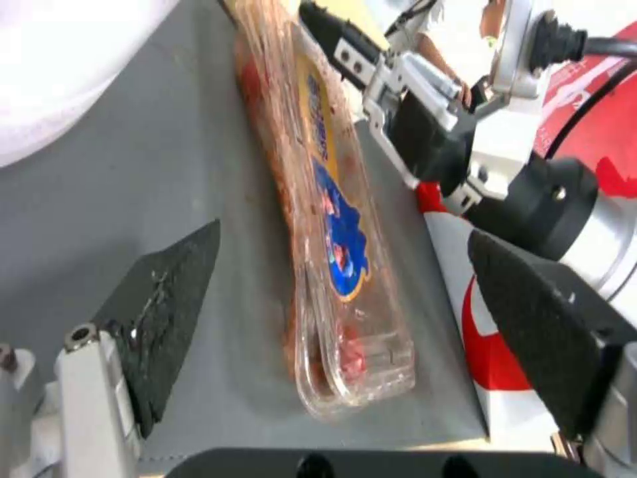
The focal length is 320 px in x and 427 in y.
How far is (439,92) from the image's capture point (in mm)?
191

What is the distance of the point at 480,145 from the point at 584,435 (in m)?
0.13

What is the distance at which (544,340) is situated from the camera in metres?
0.09

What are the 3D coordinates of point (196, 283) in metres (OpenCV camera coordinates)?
(-0.041, 0.011, 0.107)

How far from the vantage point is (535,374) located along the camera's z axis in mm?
91

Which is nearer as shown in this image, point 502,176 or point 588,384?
point 588,384

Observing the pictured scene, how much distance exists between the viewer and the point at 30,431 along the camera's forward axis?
68 millimetres

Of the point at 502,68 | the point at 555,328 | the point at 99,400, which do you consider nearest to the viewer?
the point at 99,400

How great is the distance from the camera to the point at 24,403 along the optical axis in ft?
0.23

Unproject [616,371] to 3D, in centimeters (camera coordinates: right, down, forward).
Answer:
(6.5, 2.2, 7.0)

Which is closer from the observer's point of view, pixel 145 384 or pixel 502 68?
pixel 145 384

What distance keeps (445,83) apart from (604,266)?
0.392 ft

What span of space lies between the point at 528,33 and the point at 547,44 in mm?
10

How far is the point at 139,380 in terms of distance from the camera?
7.5 centimetres

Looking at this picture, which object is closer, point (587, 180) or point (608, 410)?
point (608, 410)

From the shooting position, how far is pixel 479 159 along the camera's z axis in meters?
0.19

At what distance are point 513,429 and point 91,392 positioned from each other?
338 millimetres

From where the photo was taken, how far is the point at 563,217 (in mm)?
186

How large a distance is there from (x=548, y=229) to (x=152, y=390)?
21.0 centimetres

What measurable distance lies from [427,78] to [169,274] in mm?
169

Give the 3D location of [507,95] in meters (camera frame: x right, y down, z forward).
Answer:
(0.102, -0.059, 0.174)

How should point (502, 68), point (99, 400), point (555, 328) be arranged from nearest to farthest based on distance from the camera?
point (99, 400), point (555, 328), point (502, 68)

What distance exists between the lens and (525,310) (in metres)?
0.09
